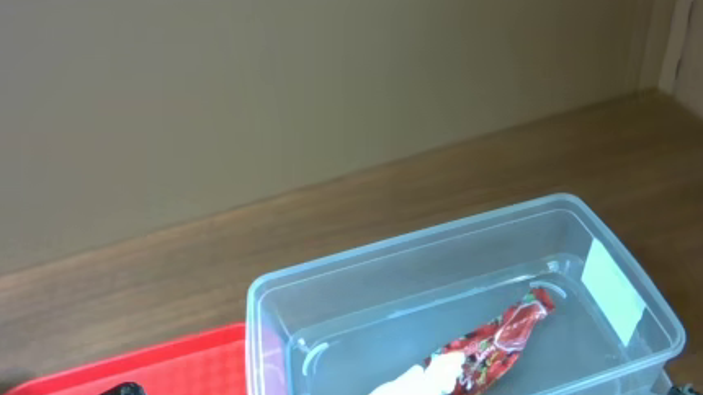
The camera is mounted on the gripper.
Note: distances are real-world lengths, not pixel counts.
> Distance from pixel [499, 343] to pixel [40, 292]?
0.553 meters
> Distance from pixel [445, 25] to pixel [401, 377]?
0.417 meters
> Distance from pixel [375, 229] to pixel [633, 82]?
0.450 meters
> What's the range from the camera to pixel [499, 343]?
0.467 meters
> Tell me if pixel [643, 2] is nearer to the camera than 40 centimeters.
nope
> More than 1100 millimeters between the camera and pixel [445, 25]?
nope
